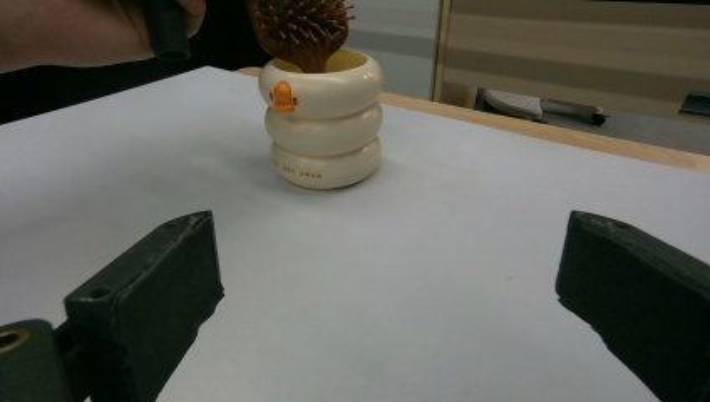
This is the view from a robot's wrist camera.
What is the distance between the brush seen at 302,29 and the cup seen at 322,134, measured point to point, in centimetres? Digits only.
8.5
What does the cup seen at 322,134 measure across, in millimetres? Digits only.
96
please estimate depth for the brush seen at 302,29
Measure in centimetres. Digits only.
28.6
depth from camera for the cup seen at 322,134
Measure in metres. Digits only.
0.284
